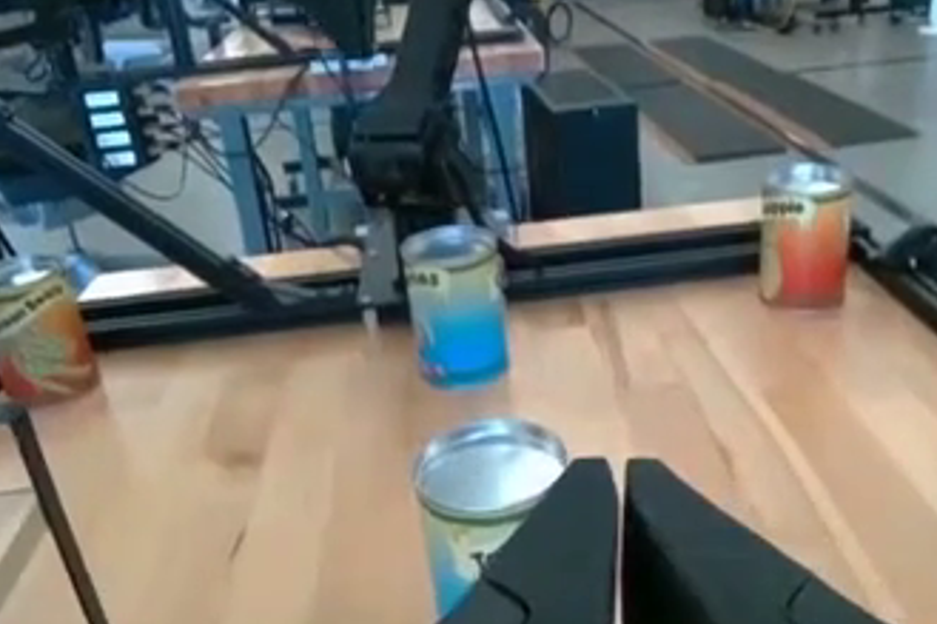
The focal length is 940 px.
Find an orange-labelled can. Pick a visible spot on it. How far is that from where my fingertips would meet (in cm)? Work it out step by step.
Where the fingertips would meet: at (610, 512), depth ≈ 10.9 cm
Orange-labelled can: at (24, 300), depth ≈ 65.6 cm
Ahead = object depth − fingertip depth = 65.6 − 10.9 = 54.7 cm
Right of the fingertips ≈ -36.0 cm
Down from the fingertips ≈ -5.6 cm
Distance = √(ahead² + right² + down²) = √(54.7² + (-36.0)² + (-5.6)²) = 65.7 cm
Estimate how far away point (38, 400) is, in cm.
69.4
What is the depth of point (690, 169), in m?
3.489
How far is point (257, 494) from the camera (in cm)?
57.1
